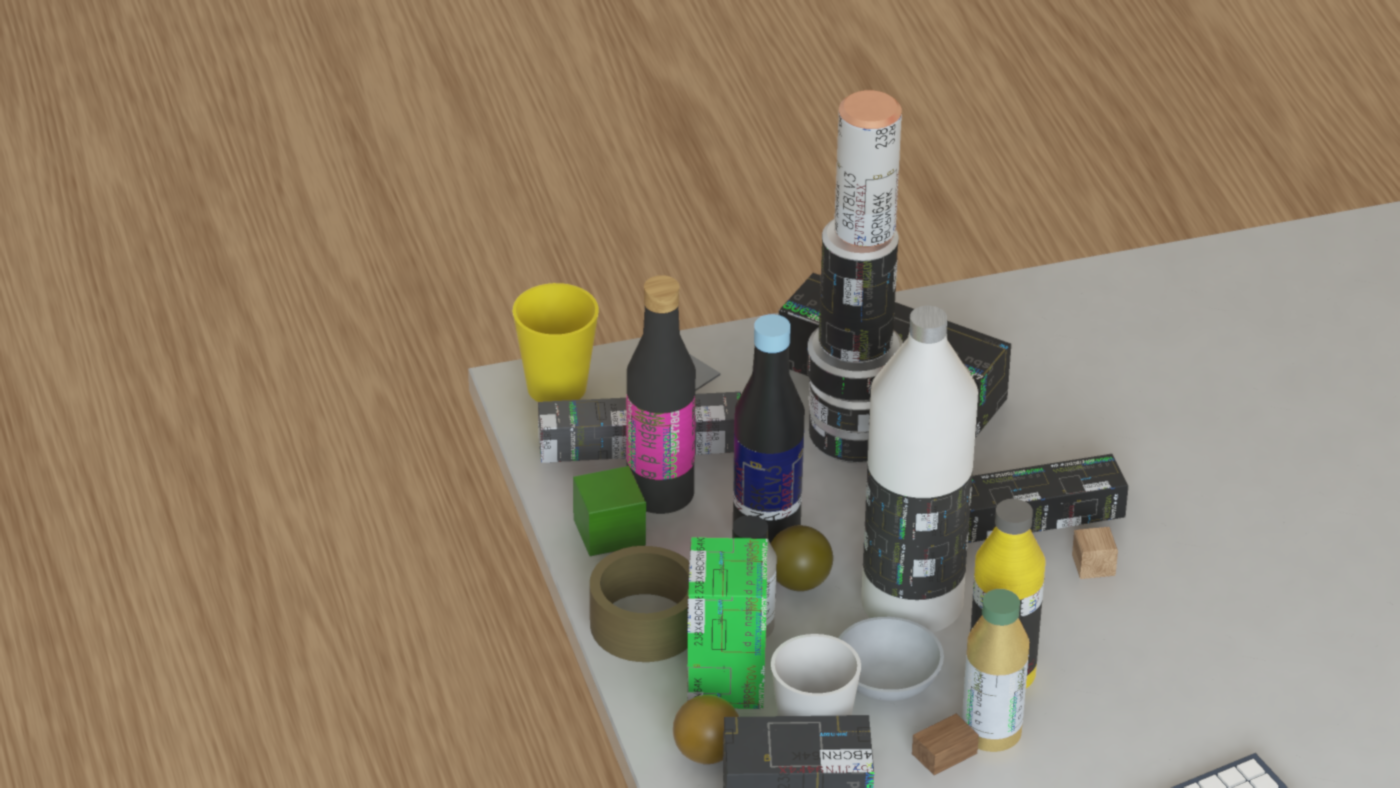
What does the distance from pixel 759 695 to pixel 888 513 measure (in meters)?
0.19

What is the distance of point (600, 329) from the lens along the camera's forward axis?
5.34 m

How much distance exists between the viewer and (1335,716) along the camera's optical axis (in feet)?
11.33

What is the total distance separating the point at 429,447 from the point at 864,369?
1602 millimetres

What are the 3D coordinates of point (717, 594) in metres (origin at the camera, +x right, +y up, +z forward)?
(0.014, -0.163, 3.372)

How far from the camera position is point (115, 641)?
192.16 inches

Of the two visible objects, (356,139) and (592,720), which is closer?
(592,720)

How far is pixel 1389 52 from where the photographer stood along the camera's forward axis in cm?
583.9

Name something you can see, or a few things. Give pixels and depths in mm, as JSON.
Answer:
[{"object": "cup", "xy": [815, 676], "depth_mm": 3404}, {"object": "bottle", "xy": [996, 673], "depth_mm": 3360}]

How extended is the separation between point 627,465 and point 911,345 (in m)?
0.37

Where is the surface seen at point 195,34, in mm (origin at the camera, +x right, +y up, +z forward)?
(-712, 507, 5843)

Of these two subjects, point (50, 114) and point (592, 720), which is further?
point (50, 114)

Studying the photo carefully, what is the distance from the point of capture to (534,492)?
3662mm

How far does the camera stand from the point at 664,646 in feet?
11.44

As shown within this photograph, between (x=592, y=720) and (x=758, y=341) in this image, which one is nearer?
(x=758, y=341)

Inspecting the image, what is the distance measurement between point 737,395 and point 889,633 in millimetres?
314

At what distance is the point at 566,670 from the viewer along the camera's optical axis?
15.914ft

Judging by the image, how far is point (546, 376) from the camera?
146.68 inches
